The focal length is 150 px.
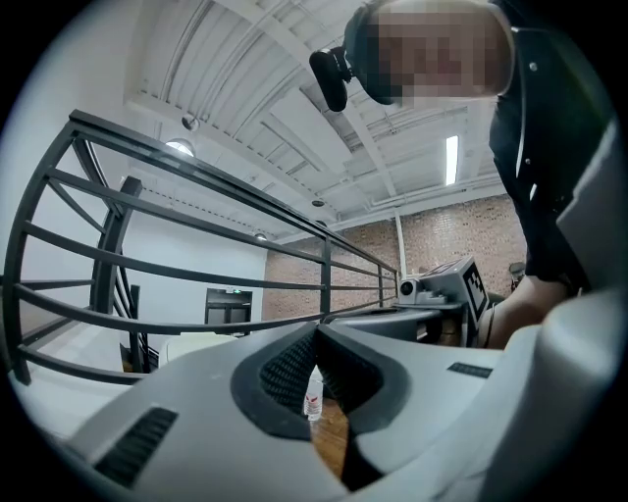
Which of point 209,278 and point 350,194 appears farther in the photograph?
point 350,194

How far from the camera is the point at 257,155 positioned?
2.812 metres

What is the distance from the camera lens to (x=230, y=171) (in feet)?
10.553

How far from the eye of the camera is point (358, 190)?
3.656m

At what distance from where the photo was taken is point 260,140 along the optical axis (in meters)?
2.530

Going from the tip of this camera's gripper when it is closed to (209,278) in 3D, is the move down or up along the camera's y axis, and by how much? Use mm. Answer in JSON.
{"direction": "down", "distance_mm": 55}

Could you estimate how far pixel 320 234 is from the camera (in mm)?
1089

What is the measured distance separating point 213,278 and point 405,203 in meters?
4.741

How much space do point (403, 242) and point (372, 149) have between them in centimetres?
270.8

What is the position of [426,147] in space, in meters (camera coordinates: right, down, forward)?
(2.354, -2.171, 2.300)

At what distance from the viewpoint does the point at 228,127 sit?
6.955ft

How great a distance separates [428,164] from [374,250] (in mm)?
2811

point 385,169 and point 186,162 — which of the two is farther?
point 385,169

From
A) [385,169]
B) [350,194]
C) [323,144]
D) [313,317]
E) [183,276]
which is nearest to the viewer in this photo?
[183,276]

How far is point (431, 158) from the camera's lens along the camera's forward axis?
8.241 feet

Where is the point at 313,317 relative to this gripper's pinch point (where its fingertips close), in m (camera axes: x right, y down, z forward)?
(-0.013, 0.396, 0.836)

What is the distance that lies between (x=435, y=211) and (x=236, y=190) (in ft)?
15.946

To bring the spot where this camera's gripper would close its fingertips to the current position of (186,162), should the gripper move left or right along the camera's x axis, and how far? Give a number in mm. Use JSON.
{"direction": "left", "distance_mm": 500}

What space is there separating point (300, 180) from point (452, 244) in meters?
4.443

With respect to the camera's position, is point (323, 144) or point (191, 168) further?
point (323, 144)

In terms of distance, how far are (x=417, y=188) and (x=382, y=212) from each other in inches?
49.23

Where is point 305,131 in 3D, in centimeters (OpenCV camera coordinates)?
(-14.0, -193.6, 203.5)

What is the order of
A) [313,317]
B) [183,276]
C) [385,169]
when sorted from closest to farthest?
1. [183,276]
2. [313,317]
3. [385,169]

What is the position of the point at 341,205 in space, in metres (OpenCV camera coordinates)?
(0.909, -1.488, 4.718)

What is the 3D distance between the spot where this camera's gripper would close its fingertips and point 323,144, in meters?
2.896

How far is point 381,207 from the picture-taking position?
13.575ft

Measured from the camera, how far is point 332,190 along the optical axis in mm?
3926
